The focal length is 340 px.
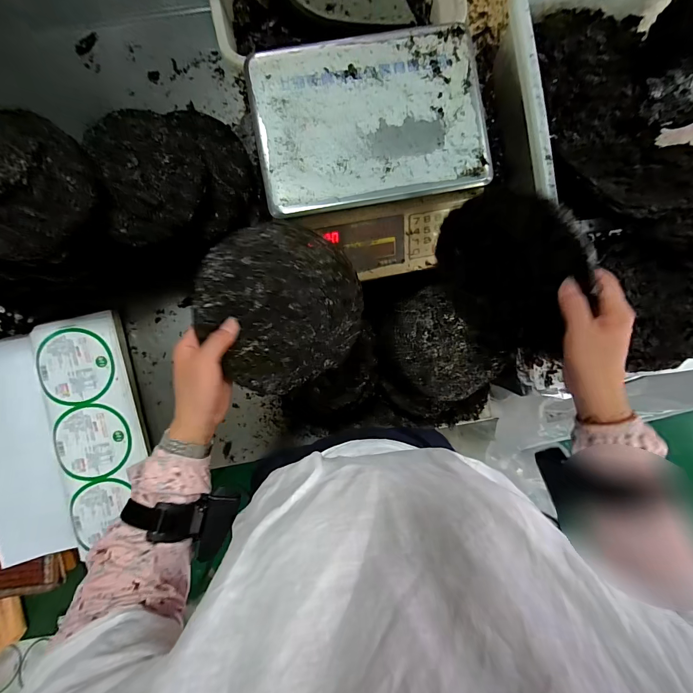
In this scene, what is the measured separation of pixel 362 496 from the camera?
27.7 cm

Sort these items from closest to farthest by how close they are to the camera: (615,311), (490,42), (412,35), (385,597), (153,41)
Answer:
(385,597) < (615,311) < (412,35) < (490,42) < (153,41)

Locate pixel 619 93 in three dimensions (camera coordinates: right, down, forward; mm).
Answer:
(402, -374, 505)

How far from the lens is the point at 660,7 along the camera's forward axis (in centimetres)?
52.9

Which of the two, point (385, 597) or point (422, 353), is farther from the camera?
point (422, 353)

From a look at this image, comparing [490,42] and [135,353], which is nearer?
[490,42]

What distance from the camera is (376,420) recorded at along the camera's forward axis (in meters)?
0.771

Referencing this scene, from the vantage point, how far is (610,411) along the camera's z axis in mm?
340

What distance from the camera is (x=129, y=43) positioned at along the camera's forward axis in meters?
0.739

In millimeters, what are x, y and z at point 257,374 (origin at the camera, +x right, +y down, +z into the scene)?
(-108, 34, 416)

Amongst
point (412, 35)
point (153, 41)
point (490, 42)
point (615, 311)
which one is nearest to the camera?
point (615, 311)

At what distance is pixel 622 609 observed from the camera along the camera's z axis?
182 mm

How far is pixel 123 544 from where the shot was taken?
12.58 inches

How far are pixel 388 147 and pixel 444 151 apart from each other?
0.081m

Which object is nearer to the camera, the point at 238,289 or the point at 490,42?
the point at 238,289

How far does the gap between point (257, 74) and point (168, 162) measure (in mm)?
188

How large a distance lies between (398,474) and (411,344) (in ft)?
1.059

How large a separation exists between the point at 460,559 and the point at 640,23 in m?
0.846

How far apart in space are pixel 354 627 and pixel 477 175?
535mm

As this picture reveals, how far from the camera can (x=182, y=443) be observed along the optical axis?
36.3cm

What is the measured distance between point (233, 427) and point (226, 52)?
0.679m

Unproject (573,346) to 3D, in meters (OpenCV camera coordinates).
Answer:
(0.231, 0.000, 0.349)

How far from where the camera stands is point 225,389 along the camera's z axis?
39.6 centimetres
